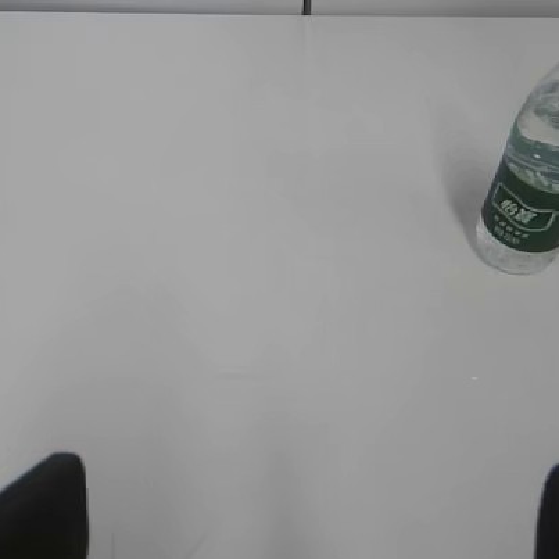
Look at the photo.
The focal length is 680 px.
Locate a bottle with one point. <547, 165>
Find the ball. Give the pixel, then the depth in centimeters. I can't spot any ball.
